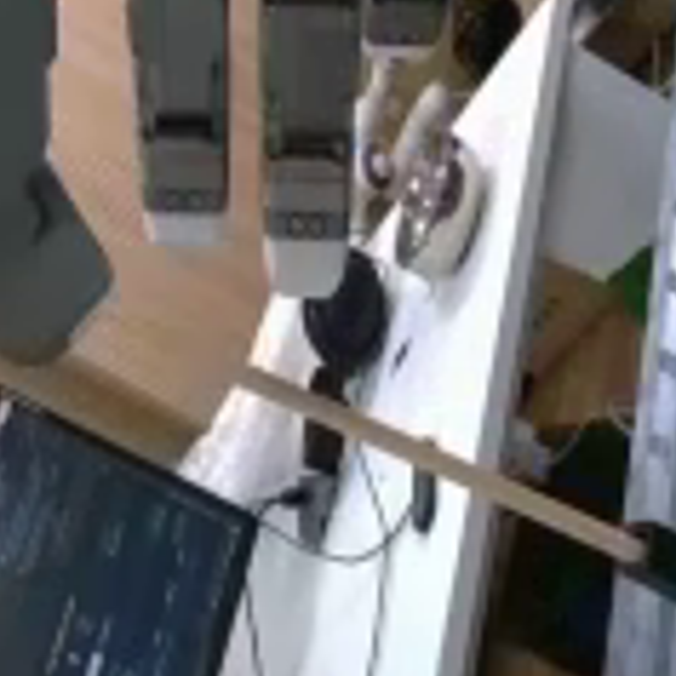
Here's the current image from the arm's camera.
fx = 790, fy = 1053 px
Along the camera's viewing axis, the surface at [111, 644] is 33.5 inches out.
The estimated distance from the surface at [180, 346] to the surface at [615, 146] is 77.4 inches.
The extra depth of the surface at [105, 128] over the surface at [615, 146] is 74.7 inches.
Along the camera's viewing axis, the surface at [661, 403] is 11.9 inches out.
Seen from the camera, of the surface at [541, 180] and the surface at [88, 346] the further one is the surface at [88, 346].
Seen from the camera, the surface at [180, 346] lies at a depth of 99.7 inches.
